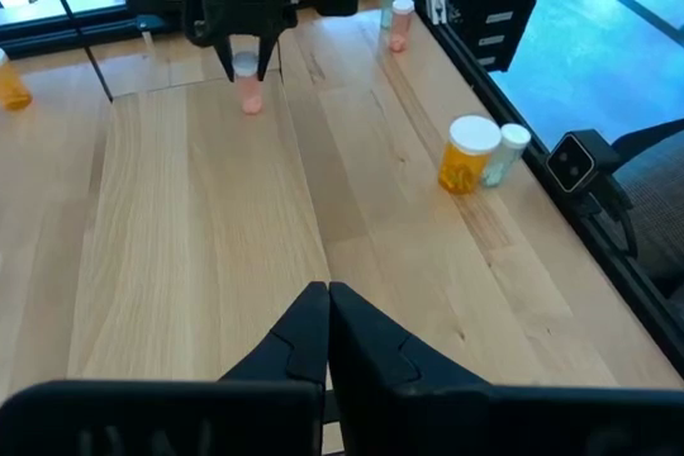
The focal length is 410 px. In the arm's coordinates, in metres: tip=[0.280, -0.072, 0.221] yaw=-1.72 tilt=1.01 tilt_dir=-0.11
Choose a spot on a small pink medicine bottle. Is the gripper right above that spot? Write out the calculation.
Small pink medicine bottle: at (250, 96)
Going straight down, the gripper lands: below the picture
Offset right in the picture ≈ -0.059 m
Offset up in the picture ≈ 0.312 m
Picture right, in the arm's axes = (cos(yaw), sin(yaw)) = (cos(-1.72), sin(-1.72)) = (-0.149, -0.989)
Picture up, in the arm's axes = (-sin(yaw), cos(yaw)) = (0.989, -0.149)
Move = offset right × picture right + offset up × picture up = -0.059 × (-0.149, -0.989) + 0.312 × (0.989, -0.149) = (0.317, 0.012) m
New position = tip + move = (0.280, -0.072) + (0.317, 0.012) = (0.597, -0.060) m
Length of the move = √(0.317² + 0.012²) = 0.317 m
Lined up (within 0.02 m)? 0.317 ≥ 0.02, so no
